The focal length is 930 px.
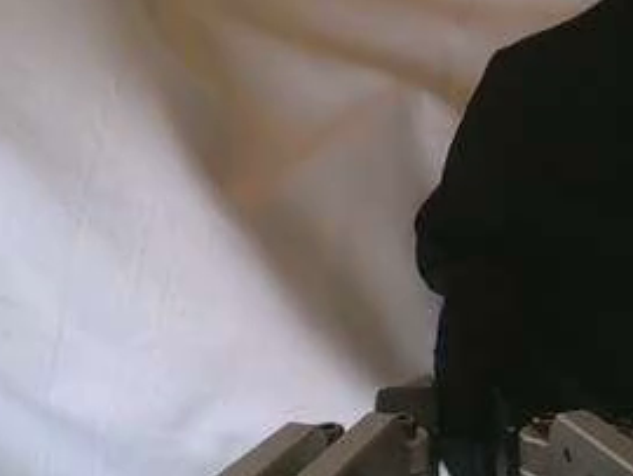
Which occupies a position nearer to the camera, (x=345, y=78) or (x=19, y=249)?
(x=19, y=249)

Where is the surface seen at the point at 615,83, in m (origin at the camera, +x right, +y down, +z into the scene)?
(0.092, -0.048, 0.275)

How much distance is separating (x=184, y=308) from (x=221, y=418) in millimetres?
33

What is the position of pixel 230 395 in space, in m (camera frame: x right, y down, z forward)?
(-0.021, 0.039, 0.239)

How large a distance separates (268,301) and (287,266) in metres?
0.011

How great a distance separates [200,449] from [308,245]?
6.2 cm

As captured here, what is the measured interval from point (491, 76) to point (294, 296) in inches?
3.60

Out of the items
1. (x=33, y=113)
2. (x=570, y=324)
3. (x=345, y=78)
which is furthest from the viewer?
(x=345, y=78)

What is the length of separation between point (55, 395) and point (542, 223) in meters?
0.135

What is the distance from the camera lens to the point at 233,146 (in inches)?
9.61

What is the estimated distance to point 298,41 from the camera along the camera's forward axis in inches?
11.09

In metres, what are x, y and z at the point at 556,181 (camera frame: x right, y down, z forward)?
(0.069, -0.016, 0.258)

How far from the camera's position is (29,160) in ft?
0.706

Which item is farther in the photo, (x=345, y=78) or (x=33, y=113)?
(x=345, y=78)

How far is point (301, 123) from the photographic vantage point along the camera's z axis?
0.257 meters

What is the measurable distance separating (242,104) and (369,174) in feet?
0.130

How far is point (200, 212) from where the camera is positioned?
0.733ft

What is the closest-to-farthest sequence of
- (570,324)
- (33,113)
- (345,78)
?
1. (33,113)
2. (570,324)
3. (345,78)

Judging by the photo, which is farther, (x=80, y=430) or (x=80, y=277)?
(x=80, y=430)

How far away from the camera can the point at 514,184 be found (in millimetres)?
255

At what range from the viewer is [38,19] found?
0.219 m

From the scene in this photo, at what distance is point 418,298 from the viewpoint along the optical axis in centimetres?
24.4

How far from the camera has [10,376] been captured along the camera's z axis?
0.238 metres
